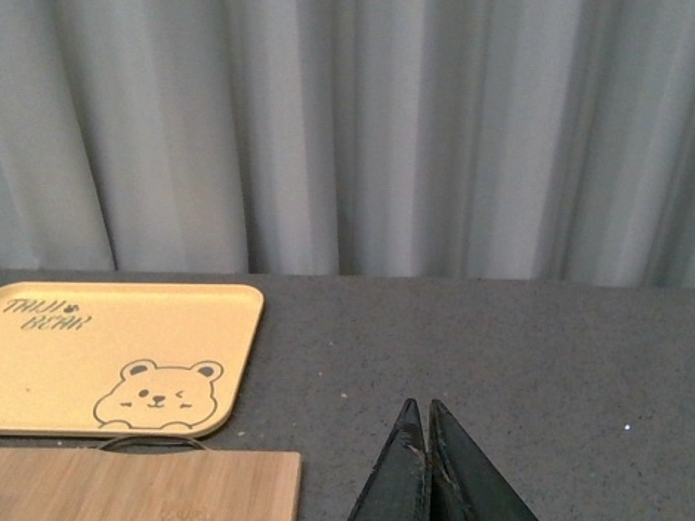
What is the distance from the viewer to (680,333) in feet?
1.958

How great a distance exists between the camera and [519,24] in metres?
0.583

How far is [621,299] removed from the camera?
658mm

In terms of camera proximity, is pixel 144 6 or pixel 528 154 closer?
pixel 144 6

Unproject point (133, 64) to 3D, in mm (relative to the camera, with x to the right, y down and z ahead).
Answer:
(-213, -195, 597)

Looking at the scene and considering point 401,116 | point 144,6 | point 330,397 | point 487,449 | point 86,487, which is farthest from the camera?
point 401,116

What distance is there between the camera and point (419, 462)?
0.263ft

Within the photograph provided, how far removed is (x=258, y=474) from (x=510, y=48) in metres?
0.470

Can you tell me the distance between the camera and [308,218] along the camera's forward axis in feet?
2.229

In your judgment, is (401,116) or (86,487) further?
(401,116)

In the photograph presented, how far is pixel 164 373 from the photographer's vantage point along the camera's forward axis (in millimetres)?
548

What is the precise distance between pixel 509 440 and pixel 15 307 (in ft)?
1.777

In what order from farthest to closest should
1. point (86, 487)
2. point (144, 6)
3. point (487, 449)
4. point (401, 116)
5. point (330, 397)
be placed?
point (401, 116) > point (144, 6) > point (330, 397) > point (487, 449) > point (86, 487)

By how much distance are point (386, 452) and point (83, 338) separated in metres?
0.591

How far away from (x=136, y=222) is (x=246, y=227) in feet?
0.417

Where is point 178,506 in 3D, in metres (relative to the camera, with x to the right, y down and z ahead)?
(-0.116, 0.169, 0.399)

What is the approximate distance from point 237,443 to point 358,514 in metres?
0.426

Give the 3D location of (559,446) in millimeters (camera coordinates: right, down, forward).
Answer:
(170, 149, 462)

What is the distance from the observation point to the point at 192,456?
439 millimetres

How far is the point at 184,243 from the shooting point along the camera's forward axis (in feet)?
2.289

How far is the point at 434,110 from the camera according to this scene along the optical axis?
62.8cm

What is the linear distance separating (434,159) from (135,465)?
0.428 metres
